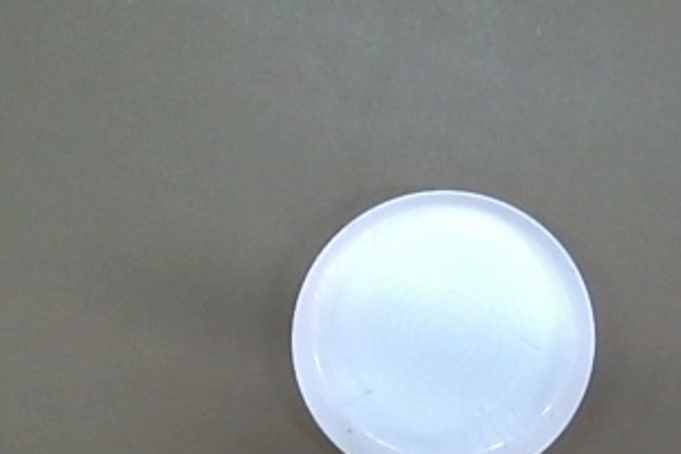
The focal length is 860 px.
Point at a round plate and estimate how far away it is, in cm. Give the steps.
Pixel: (443, 317)
Endpoints: (292, 339), (593, 339)
Apparent span = 593 - 292 = 301 px
Real span ≈ 18.5 cm
Depth = focal length × real span / apparent span = 860 × 18.5 / 301 = 52.9 cm
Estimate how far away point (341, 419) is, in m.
0.548
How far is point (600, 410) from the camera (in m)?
0.552
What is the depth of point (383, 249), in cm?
52.3
